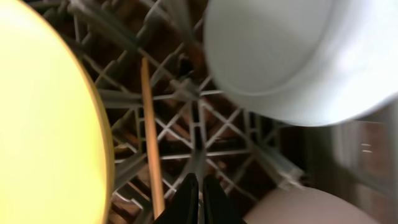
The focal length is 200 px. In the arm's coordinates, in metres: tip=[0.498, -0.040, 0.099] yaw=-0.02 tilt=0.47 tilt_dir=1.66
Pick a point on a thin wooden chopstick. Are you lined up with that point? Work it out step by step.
Thin wooden chopstick: at (149, 143)
Spot straight below the gripper: (204, 150)
Gap right in the picture ≈ -0.049 m
Gap up in the picture ≈ 0.006 m
Picture right, in the arm's axes = (cos(yaw), sin(yaw)) = (cos(-0.02), sin(-0.02)) = (1.000, -0.020)
Picture up, in the arm's axes = (-sin(yaw), cos(yaw)) = (0.020, 1.000)
Move = gap right × picture right + gap up × picture up = -0.049 × (1.000, -0.020) + 0.006 × (0.020, 1.000) = (-0.049, 0.007) m
Target = tip + move = (0.498, -0.040) + (-0.049, 0.007) = (0.449, -0.033) m
Length of the move = √((-0.049)² + 0.007²) = 0.049 m
Lined up (within 0.02 m)? 0.049 ≥ 0.02, so no
